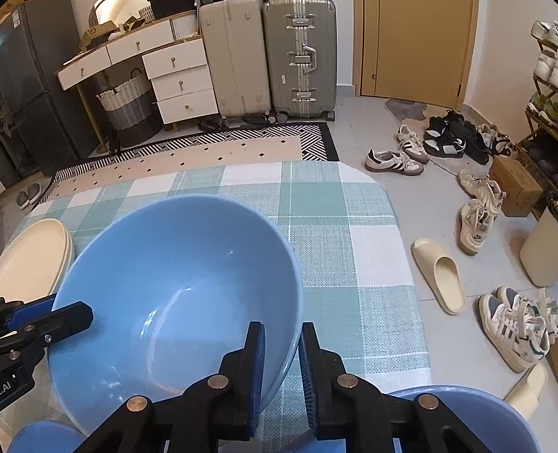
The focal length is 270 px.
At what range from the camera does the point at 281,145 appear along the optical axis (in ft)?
4.54

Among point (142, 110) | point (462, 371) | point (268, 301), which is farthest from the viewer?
point (142, 110)

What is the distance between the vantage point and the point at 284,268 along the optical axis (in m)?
0.16

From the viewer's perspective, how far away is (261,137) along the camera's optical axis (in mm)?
1463

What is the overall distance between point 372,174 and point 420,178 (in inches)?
9.65

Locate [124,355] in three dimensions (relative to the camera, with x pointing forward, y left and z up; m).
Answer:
(0.165, 0.123, -0.097)

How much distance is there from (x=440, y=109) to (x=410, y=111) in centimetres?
41.8

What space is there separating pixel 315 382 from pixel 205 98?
1.71 m

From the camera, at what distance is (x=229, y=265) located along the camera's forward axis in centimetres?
20.6

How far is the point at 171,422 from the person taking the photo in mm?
55

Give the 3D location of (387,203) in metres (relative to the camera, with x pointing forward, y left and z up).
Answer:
(0.315, -0.136, 0.032)

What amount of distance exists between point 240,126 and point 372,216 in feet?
4.82

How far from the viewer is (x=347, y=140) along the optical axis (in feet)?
4.58

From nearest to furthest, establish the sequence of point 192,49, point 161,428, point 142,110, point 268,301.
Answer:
point 161,428, point 268,301, point 192,49, point 142,110

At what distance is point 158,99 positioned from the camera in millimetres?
1454

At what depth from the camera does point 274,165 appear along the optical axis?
38.3 centimetres

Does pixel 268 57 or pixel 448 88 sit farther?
pixel 448 88

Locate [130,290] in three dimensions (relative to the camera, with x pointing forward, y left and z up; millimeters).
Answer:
(195, 125, -50)

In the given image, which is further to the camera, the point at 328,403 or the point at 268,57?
the point at 268,57

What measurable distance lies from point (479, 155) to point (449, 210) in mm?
626

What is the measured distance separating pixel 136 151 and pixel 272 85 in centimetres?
98.2

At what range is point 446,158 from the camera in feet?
4.09

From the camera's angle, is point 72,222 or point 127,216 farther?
point 72,222
